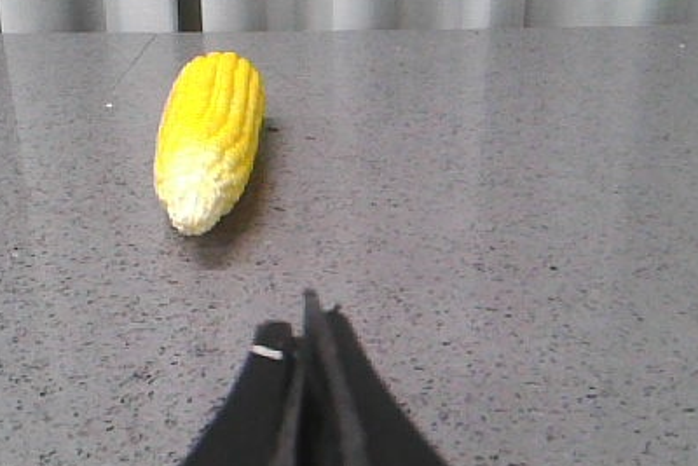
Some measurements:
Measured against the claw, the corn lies left.
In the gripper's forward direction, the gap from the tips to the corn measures 26 cm.
